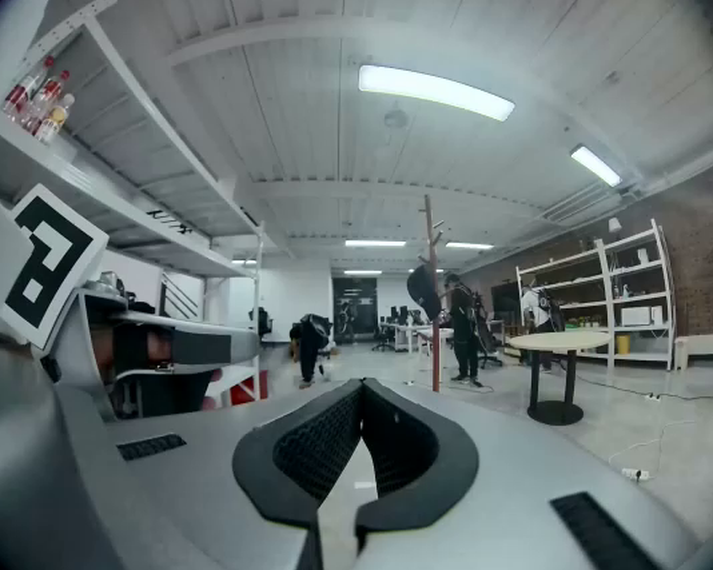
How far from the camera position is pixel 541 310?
7.376ft

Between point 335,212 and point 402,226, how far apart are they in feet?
4.477

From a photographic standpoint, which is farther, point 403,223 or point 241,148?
point 403,223

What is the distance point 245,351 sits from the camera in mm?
137

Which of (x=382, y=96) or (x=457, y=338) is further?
(x=457, y=338)

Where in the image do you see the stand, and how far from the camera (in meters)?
[435,354], 0.891 meters

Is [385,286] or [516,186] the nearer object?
[516,186]

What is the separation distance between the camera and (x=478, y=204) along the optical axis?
266.7cm

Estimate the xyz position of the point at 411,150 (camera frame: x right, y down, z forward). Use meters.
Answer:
(0.601, -1.481, 1.916)

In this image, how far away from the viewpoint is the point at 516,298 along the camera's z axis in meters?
3.861

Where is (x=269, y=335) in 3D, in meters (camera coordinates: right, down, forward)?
(-2.203, 1.279, 4.772)

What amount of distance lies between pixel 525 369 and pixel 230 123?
16.597 ft

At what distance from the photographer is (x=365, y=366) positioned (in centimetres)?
380.2

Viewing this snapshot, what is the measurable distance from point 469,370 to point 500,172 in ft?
8.969

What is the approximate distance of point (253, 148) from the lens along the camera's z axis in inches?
71.78

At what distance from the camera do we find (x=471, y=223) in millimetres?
3529

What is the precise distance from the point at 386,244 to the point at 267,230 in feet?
7.104

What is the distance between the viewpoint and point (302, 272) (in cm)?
491.1
